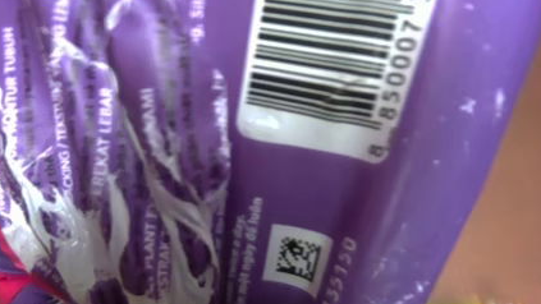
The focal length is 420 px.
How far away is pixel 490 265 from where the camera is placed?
1.469 feet

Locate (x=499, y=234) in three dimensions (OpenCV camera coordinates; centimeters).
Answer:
(24.2, 8.9, 46.1)

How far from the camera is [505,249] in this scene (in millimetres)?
455

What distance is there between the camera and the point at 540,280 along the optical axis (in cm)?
44.4

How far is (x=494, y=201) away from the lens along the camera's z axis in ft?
1.560

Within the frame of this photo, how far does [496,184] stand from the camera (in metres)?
0.483

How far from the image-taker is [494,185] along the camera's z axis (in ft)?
1.582

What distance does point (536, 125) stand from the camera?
513 millimetres

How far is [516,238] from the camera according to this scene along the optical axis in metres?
0.461

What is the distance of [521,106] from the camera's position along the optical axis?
0.523m
